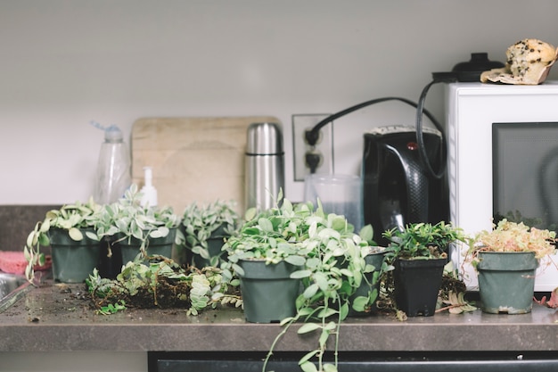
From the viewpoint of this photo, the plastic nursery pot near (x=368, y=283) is 1.67 m away.
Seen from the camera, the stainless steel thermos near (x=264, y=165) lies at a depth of 2.06 m.
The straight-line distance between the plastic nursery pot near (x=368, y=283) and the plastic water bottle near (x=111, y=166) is 0.63 m.
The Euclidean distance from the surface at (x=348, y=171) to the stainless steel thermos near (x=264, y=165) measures 0.17 m.
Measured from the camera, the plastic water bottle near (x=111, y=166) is 2.12 m away.
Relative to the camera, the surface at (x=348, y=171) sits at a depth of 2.15 m.
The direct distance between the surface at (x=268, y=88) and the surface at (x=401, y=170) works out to 0.31 m.
